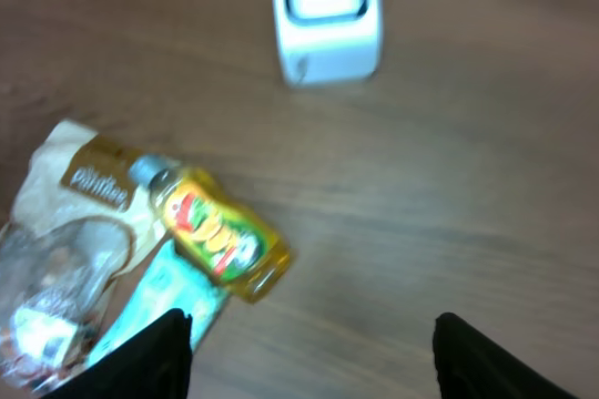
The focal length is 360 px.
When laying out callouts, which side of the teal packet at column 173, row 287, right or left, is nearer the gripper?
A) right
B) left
A)
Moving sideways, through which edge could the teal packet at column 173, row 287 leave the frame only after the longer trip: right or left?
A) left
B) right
B)
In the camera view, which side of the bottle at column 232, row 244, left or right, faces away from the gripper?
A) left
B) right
A)
